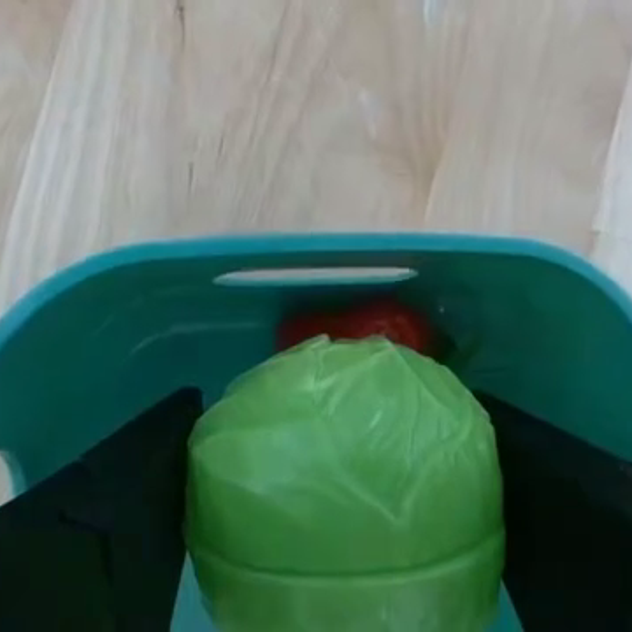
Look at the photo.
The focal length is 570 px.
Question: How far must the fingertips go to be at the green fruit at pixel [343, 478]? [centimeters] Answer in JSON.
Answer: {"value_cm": 4.1}

